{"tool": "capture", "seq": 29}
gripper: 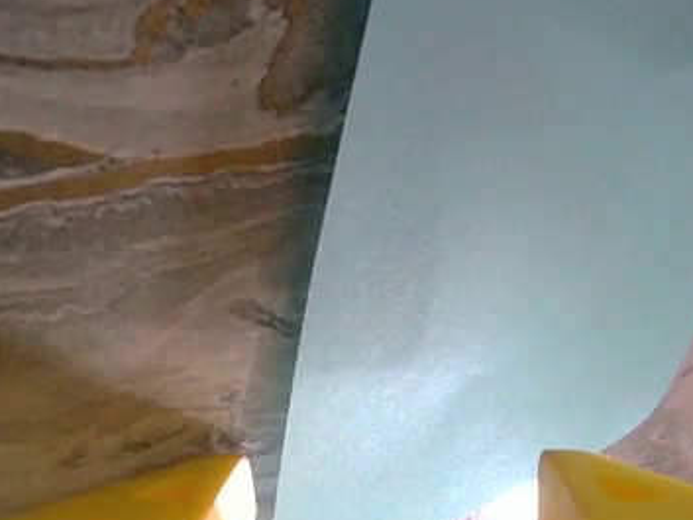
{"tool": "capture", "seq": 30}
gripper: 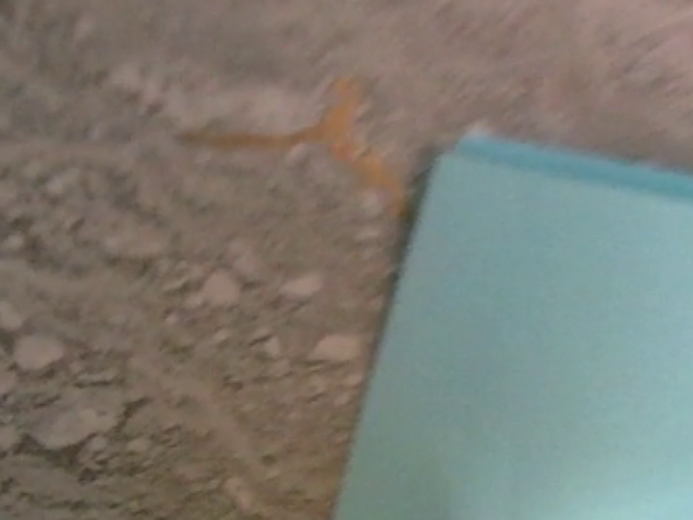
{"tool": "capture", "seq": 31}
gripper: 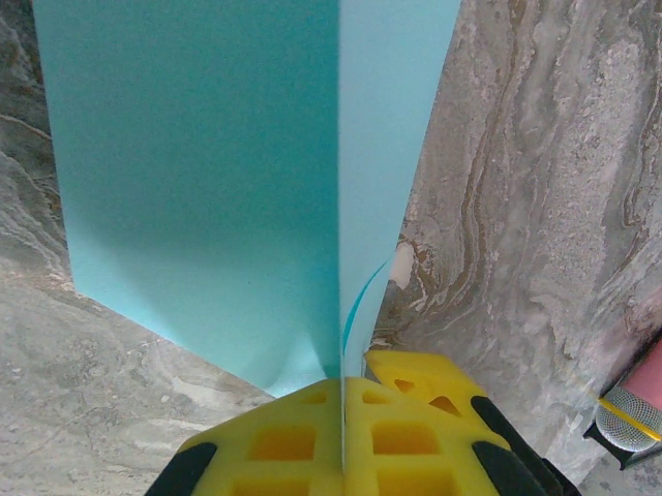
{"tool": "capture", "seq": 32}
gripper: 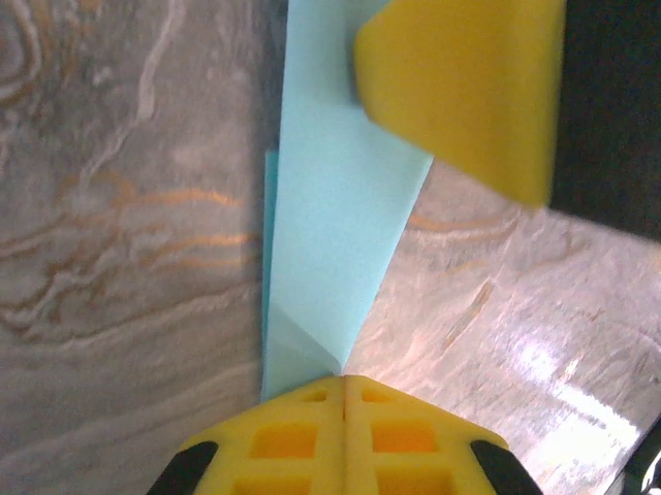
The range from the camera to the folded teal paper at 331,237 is 8.0 centimeters.
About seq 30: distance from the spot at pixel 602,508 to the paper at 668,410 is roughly 1.6 centimeters
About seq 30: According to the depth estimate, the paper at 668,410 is 9.2 centimeters from the camera.
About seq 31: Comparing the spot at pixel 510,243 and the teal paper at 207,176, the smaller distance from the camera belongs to the teal paper at 207,176.
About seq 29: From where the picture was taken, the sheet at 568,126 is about 9.0 centimeters away.
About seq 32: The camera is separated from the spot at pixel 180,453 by 6.1 centimeters.
